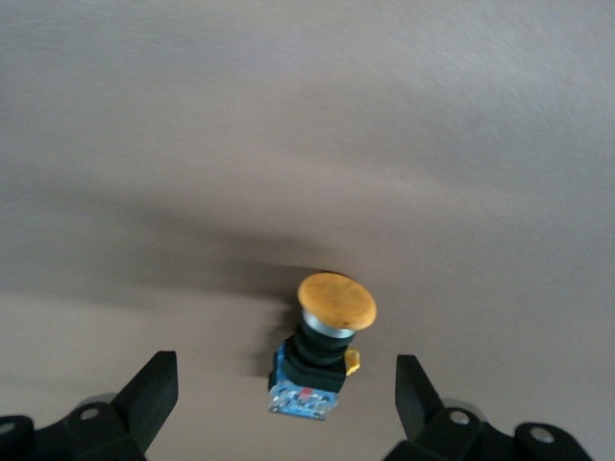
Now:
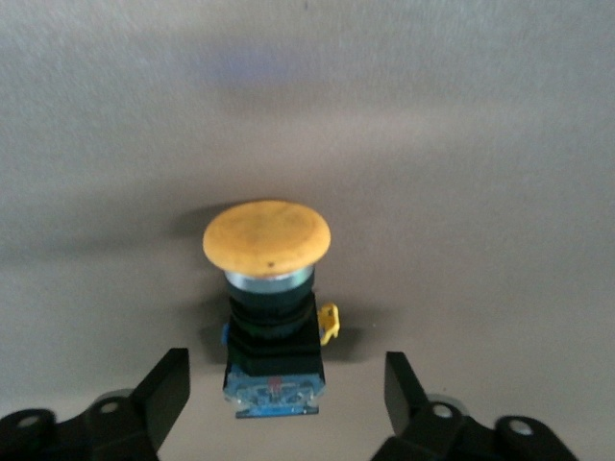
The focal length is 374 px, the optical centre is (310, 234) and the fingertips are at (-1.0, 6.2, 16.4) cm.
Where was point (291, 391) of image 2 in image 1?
[314, 400]
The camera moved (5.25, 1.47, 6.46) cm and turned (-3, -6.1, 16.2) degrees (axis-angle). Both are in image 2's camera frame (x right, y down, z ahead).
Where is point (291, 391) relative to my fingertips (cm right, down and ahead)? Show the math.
In image 1: (314, 400)
Lens distortion: small
Without the rotation = (314, 400) rotated by (3, 6.1, -16.2) degrees = (396, 366)
Shift in x = 396 - 291 = 105 px
Pixels from centre = 396 - 310 = 86 px
Depth = (focal length * move right - pixels from centre * move ahead) / shift = (374 * 5.25 - 86 * 6.46) / 105 = (1963.5 - 555.56) / 105 = 1407.94 / 105 = 13.4 cm
Right of the camera = (x - centre x) * depth / focal length = (291 - 310) * 13.4 / 374 = -0.7 cm
Down from the camera = (y - centre y) * depth / focal length = (391 - 234) * 13.4 / 374 = 5.6 cm
From the fingertips = (right, down, depth) - fingertips = (-0.7, 5.6, 13.4) - (-1.0, 6.2, 16.4) = (0.3, -0.6, -3.0) cm
Between the fingers? maybe
